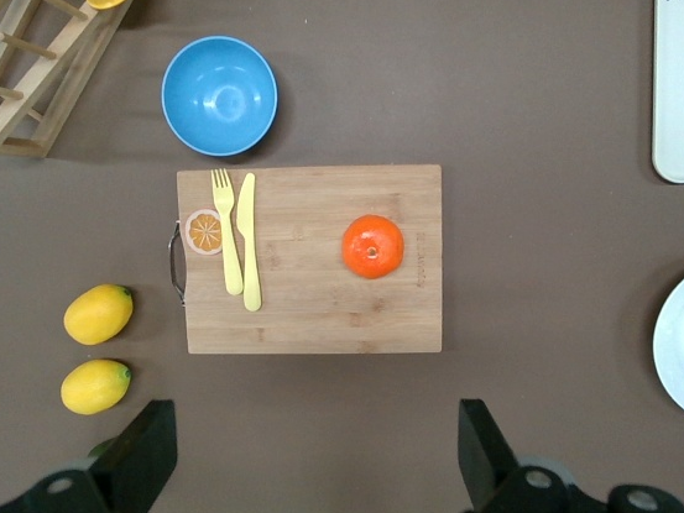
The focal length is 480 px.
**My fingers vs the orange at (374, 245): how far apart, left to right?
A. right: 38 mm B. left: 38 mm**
A.

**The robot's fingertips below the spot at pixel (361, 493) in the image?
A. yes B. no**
B.

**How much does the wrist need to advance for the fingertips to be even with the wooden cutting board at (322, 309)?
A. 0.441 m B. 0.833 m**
A.

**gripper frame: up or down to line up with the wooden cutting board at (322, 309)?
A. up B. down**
B.

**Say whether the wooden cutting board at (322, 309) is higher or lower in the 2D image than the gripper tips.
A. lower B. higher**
B.

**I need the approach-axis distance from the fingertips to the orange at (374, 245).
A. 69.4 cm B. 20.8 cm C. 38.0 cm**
C.

